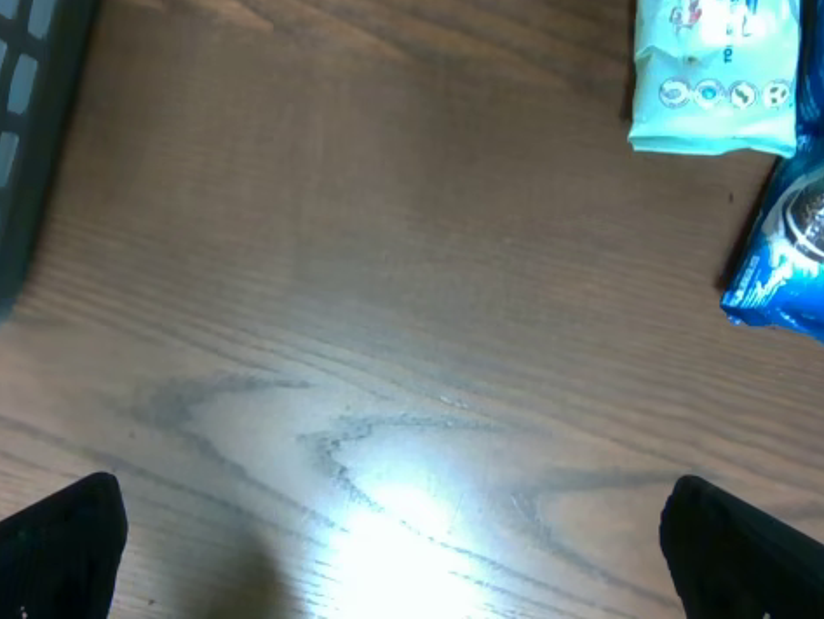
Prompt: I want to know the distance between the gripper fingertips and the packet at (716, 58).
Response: 26.8 cm

